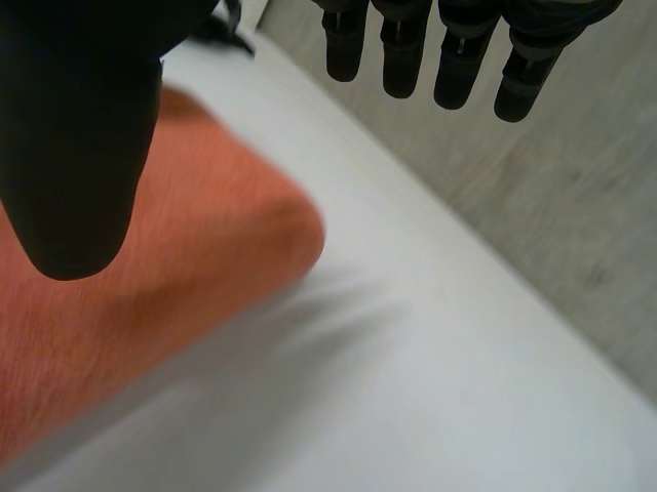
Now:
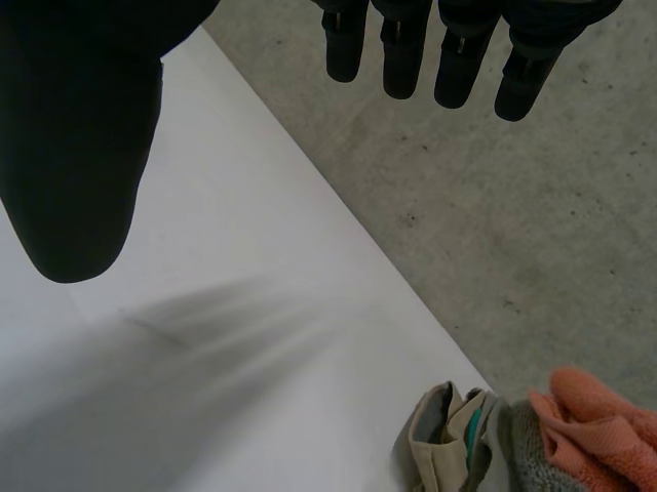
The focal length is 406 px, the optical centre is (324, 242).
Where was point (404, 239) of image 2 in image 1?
[591, 301]
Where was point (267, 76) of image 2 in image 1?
[389, 121]
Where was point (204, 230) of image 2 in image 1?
[390, 381]
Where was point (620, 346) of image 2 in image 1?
out of view
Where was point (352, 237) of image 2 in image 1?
[526, 309]
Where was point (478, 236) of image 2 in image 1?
out of view
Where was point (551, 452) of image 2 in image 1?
out of view
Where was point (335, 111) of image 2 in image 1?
[478, 151]
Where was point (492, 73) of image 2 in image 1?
out of view
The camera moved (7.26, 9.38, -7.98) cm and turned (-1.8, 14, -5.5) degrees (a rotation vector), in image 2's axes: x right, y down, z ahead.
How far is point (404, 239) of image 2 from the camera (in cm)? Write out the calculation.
In image 1: (591, 301)
Lens distortion: small
Without the rotation = (591, 301) rotated by (1.8, -14, 5.5) degrees = (461, 300)
Shift in y = 300 − 239 = 61 px
Pixels from centre = 300 − 242 = 58 px
Depth = (focal length × move down − pixels from centre × move ahead) ÷ shift = (406 × 9.38 − 58 × (-7.98)) ÷ 61 = (3808.28 − (-462.84)) ÷ 61 = 4271.12 ÷ 61 = 70.0 cm
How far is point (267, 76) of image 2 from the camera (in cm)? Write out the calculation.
In image 1: (389, 121)
Lens distortion: small
Without the rotation = (389, 121) rotated by (1.8, -14, 5.5) degrees = (301, 111)
Shift in y = 111 − 76 = 35 px
Pixels from centre = 111 − 242 = -131 px
Depth = (focal length × move down − pixels from centre × move ahead) ÷ shift = (406 × 9.38 − (-131) × (-7.98)) ÷ 35 = (3808.28 − 1045.38) ÷ 35 = 2762.9 ÷ 35 = 78.9 cm
